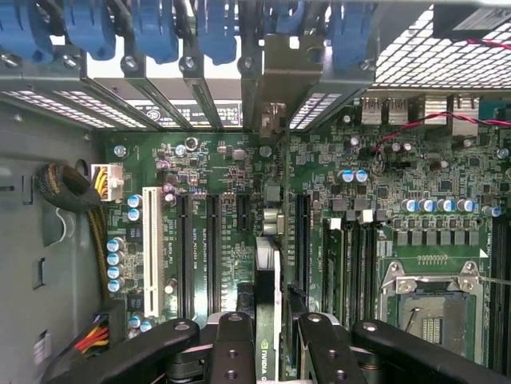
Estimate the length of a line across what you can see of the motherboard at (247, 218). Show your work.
Physical span ≈ 27.6 cm
Edges: (109, 203), (494, 245)
Apparent span = sqrt((494 - 109)^2 + (245 - 203)^2) = 387 px
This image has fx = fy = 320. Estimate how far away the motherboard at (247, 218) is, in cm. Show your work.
Distance = focal length * physical span / apparent span = 320 * 27.6 / 387 = 22.8 cm
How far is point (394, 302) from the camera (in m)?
0.224
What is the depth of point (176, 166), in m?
0.217
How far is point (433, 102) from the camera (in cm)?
19.2
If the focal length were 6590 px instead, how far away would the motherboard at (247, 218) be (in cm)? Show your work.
Distance = focal length * physical span / apparent span = 6590 * 27.6 / 387 = 470.0 cm
